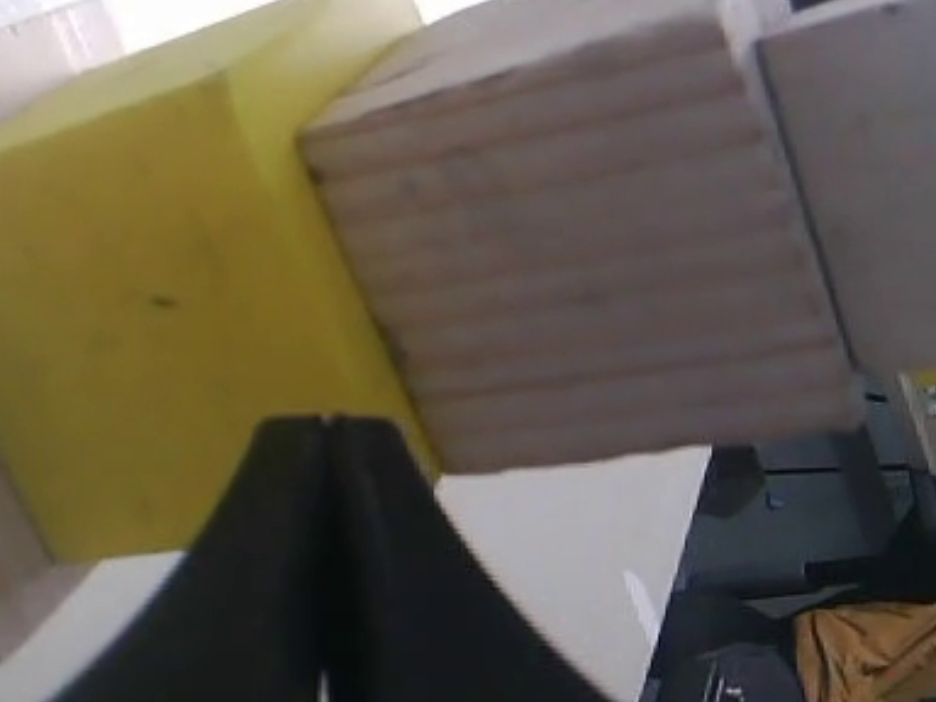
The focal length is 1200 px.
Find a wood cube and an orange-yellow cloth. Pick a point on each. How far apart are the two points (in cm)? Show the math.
Wood cube: pixel (559, 191), depth ≈ 12.5 cm
Orange-yellow cloth: pixel (878, 656), depth ≈ 133.9 cm
Offset in the image plane ≈ 78.3 cm
Depth offset = 133.9 - 12.5 = 121.4 cm
Total distance = sqrt(offset in the image plane^2 + depth offset^2) = sqrt(78.3^2 + 121.4^2) = 144.5 cm
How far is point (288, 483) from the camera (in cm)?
9.9
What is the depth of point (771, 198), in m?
0.119
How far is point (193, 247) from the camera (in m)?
0.143
